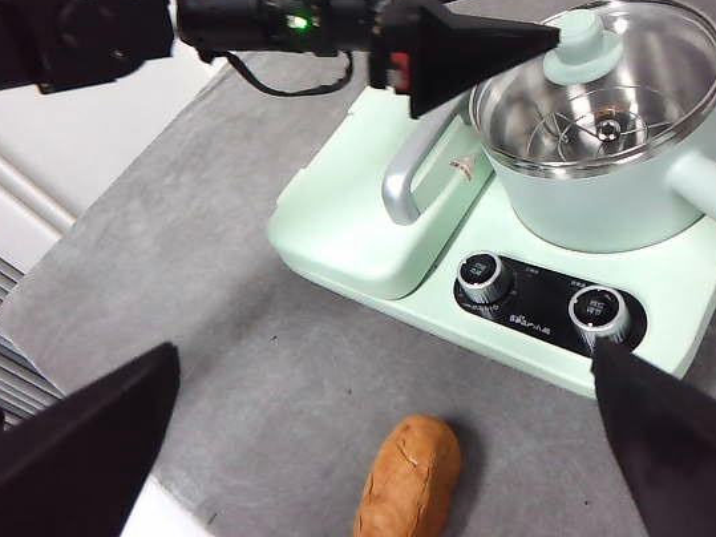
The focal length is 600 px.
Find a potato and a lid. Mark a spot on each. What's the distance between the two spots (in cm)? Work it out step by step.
Potato: at (405, 503), depth ~ 36.7 cm
Lid: at (632, 79), depth ~ 38.5 cm
Offset in the image plane ~ 30.1 cm
Depth offset = 38.5 - 36.7 = 1.8 cm
Distance = sqrt(offset in the image plane**2 + depth offset**2) = sqrt(30.1**2 + 1.8**2) = 30.2 cm
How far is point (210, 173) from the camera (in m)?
0.80
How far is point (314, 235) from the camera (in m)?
0.50
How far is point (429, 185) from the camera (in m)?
0.46
